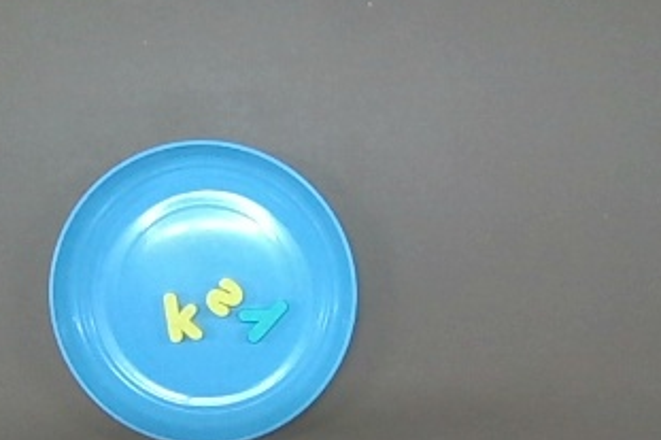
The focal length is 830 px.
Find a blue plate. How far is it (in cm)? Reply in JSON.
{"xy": [202, 279], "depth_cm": 54.7}
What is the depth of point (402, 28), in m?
0.546
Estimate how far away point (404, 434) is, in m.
0.570
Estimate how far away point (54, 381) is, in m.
0.555
